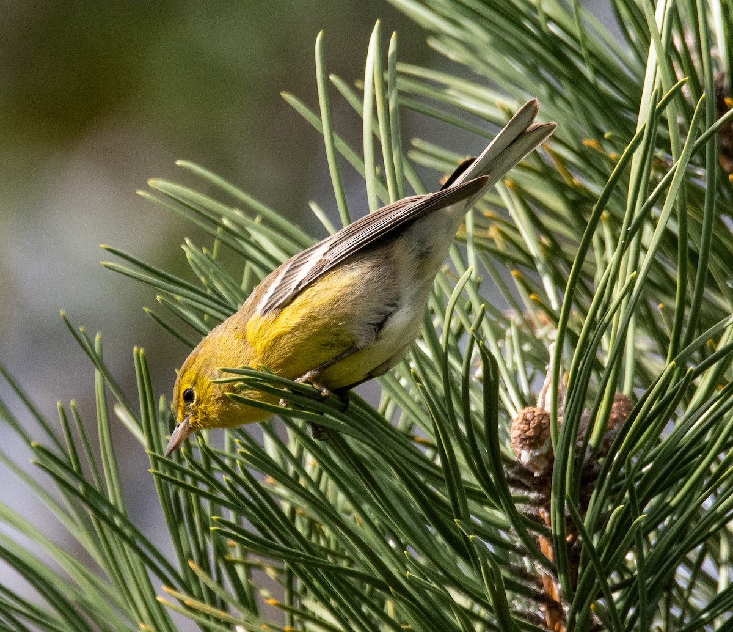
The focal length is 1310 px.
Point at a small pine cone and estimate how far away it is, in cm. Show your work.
Position in the image: (532, 440)
Opposite edges: (527, 406), (539, 476)
Apparent size = √((539 - 527)² + (476 - 406)²) = 71 px
Physical size ≈ 1.6 cm
Depth = focal length × physical size / apparent size = 1310 × 1.6 / 71 = 29.5 cm
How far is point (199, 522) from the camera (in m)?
0.317
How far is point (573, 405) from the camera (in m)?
0.270
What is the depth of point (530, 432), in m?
0.292
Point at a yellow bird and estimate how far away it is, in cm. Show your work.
Position in the image: (344, 296)
Opposite edges: (165, 451), (553, 125)
Apparent size = √((553 - 165)² + (451 - 125)²) = 507 px
Physical size ≈ 14.5 cm
Depth = focal length × physical size / apparent size = 1310 × 14.5 / 507 = 37.5 cm
